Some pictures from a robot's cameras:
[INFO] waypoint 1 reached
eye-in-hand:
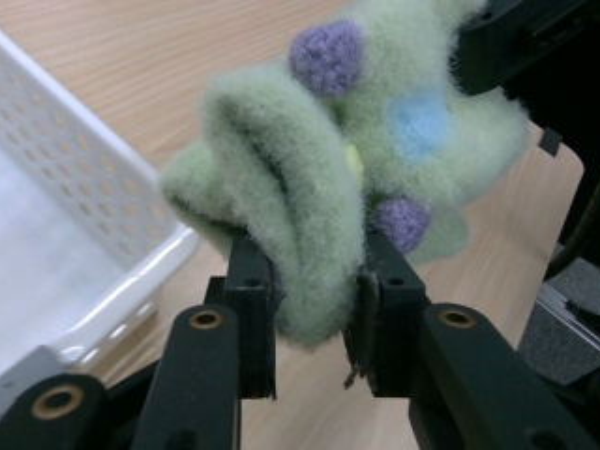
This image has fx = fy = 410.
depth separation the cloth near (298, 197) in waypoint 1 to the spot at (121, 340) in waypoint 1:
4.0 in
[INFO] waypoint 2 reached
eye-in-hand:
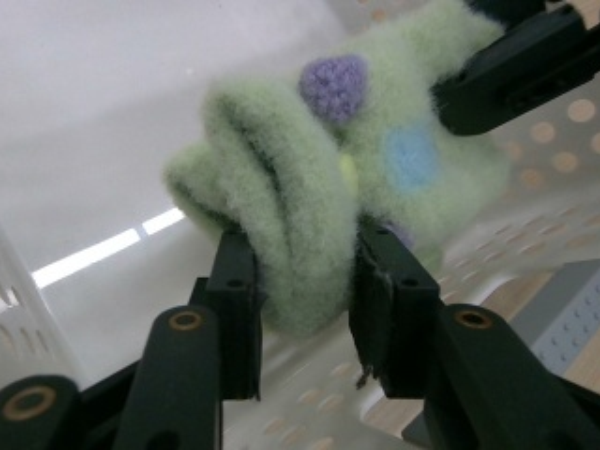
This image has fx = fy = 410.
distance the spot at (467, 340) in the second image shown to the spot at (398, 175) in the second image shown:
1.8 in
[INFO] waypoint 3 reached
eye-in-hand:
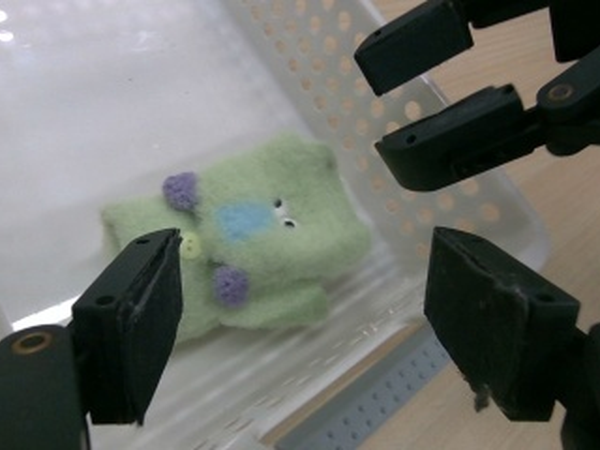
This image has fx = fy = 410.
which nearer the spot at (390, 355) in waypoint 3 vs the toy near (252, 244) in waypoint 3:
the spot at (390, 355) in waypoint 3
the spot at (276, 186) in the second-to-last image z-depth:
3.5 in
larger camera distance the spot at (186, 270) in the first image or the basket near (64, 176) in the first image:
the spot at (186, 270) in the first image
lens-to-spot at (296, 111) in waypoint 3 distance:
10.4 in
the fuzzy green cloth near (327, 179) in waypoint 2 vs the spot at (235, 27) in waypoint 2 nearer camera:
the fuzzy green cloth near (327, 179) in waypoint 2
